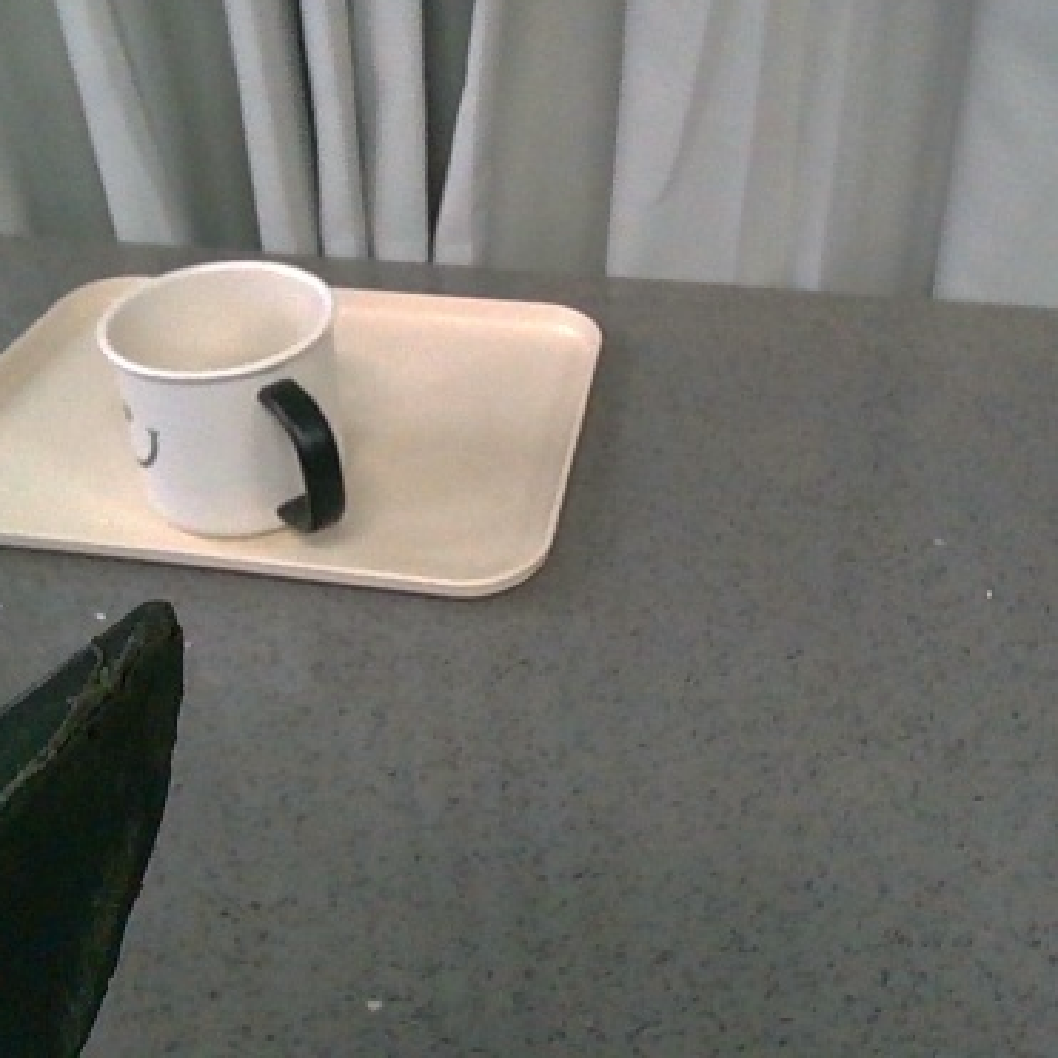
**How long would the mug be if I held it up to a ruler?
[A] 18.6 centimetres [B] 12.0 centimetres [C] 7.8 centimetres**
[B] 12.0 centimetres

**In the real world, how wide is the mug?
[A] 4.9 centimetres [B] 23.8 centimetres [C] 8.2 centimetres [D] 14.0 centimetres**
[C] 8.2 centimetres

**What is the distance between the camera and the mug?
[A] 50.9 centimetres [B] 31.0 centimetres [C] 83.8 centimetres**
[A] 50.9 centimetres

